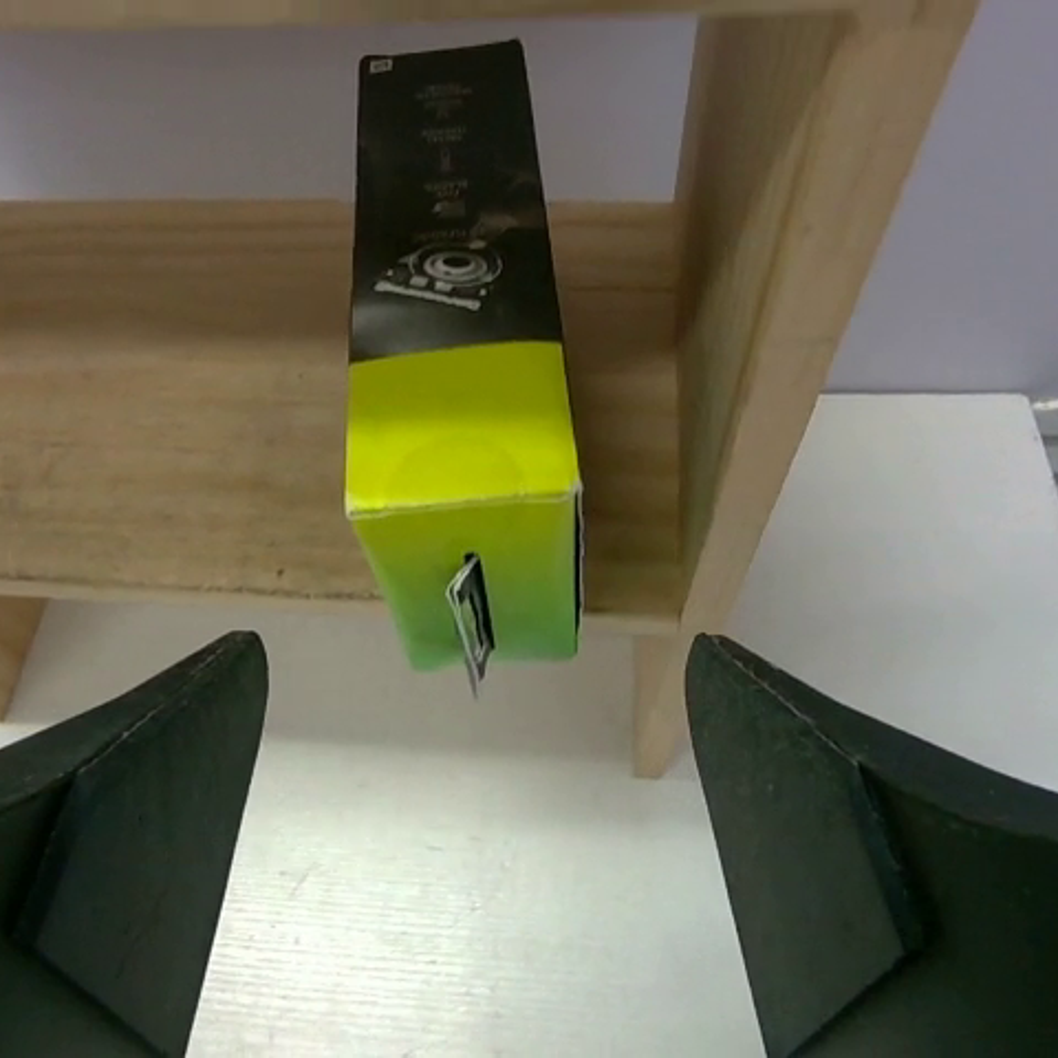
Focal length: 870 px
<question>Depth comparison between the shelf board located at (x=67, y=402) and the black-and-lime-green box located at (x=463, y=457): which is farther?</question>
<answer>The shelf board.</answer>
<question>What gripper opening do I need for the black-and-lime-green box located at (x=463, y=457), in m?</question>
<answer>0.052 meters.</answer>
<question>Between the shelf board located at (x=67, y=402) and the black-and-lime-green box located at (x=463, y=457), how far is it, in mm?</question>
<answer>224 millimeters.</answer>
